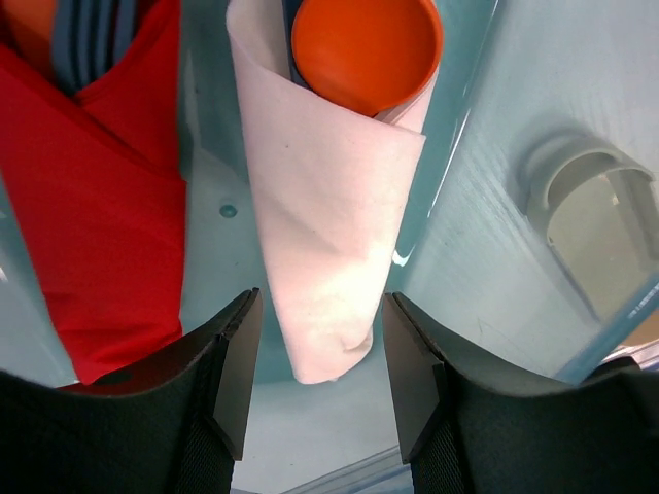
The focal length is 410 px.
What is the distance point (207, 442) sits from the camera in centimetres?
8.0

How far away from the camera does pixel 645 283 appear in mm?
262

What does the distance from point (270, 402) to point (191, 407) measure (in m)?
0.26

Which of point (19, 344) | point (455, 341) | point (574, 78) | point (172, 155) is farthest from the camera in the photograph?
point (19, 344)

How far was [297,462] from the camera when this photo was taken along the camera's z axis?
0.40 metres

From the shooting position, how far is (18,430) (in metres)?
0.04

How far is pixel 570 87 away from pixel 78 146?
186 mm

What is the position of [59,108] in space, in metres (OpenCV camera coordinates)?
(-0.079, -0.041, 0.116)

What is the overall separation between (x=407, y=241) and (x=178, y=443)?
163 millimetres

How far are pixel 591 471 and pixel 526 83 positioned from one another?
6.24 inches

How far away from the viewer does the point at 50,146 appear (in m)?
0.13

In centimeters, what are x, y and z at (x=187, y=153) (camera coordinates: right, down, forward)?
(-5.5, -3.7, 15.5)

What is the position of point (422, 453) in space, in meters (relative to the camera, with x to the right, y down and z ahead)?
(0.021, 0.046, 0.091)

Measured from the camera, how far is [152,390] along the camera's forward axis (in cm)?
5.6

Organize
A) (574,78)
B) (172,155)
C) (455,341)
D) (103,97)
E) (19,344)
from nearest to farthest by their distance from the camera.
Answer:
1. (455,341)
2. (103,97)
3. (172,155)
4. (574,78)
5. (19,344)

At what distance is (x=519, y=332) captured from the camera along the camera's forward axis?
0.29 metres

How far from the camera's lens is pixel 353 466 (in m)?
0.43

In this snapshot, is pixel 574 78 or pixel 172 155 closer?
pixel 172 155

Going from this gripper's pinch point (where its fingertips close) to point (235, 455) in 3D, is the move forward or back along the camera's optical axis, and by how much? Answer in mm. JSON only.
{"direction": "back", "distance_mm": 44}

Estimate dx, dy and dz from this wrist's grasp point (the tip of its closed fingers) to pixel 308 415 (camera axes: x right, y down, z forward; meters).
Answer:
(-0.015, 0.119, 0.183)

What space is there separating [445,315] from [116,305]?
19.1 cm

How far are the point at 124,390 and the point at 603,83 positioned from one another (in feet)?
0.66

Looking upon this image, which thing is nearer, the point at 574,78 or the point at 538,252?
the point at 574,78

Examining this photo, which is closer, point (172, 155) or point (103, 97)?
point (103, 97)

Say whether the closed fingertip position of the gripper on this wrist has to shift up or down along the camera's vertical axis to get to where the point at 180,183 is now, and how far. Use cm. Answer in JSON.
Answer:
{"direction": "up", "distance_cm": 4.2}

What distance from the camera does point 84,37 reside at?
0.362 feet

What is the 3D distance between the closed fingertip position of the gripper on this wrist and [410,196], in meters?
0.07
